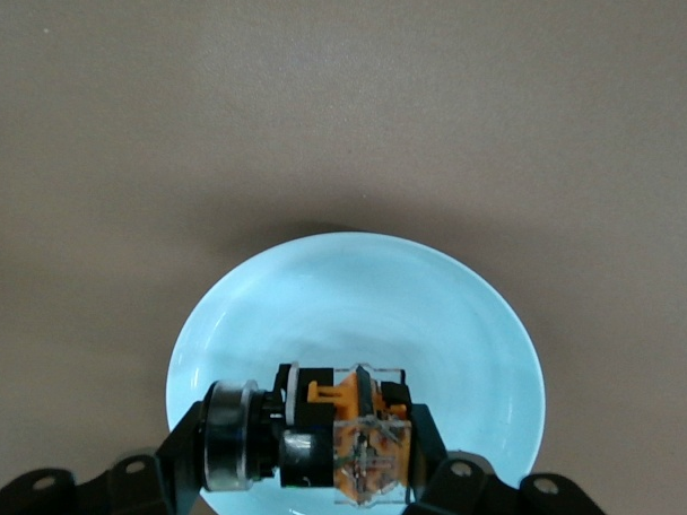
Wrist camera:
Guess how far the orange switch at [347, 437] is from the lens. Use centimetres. 12.9
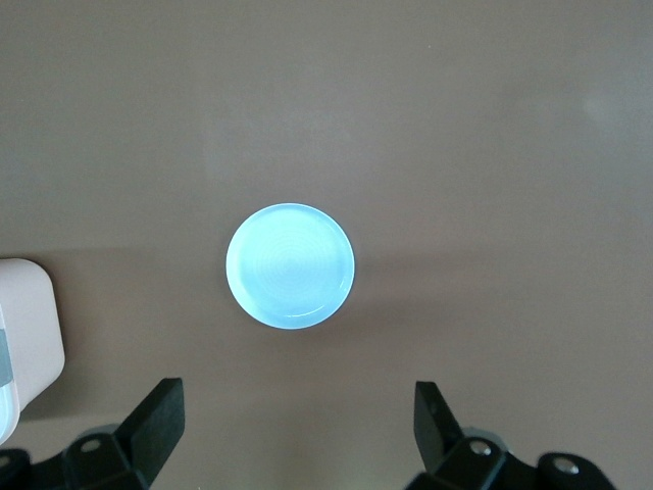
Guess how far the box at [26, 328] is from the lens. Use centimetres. 49.5
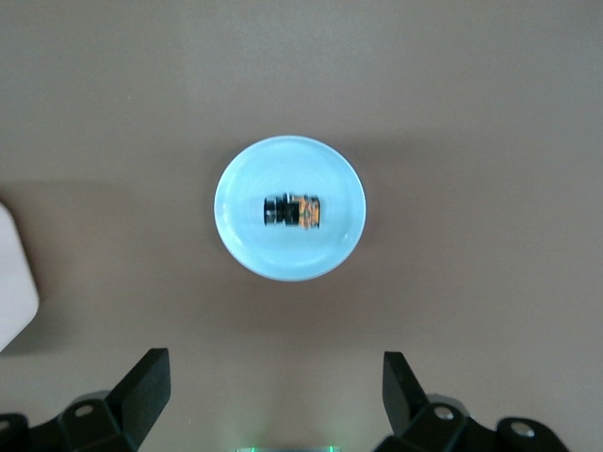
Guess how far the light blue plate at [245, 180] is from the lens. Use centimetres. 45.0
